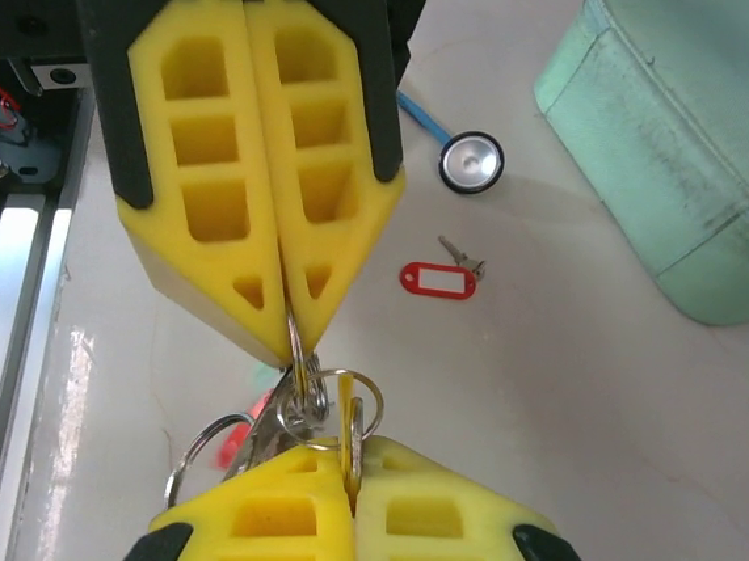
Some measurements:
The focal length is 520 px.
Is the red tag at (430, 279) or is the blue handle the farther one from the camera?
the blue handle
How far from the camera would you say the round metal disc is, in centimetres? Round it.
roughly 37 cm
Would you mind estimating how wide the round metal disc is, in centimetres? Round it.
roughly 4 cm
